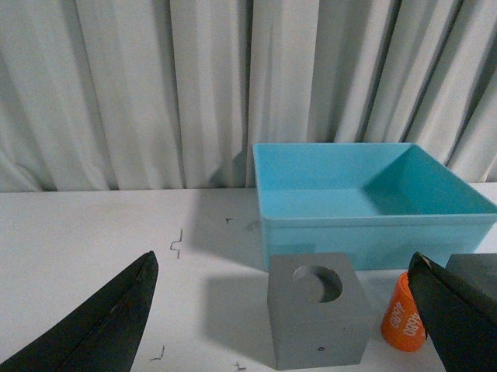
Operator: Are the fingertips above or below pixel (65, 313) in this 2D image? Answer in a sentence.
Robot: The fingertips appear above pixel (65, 313) in the 2D image.
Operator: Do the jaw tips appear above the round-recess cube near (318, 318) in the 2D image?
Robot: Yes.
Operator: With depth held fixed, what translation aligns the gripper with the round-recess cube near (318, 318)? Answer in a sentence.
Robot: Getting the TCP in line with the round-recess cube near (318, 318) takes 55 millimeters right and 171 millimeters down.
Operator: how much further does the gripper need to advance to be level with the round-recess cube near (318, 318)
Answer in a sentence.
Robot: The along-axis distance from the fingertips to the round-recess cube near (318, 318) works out to 107 millimeters.
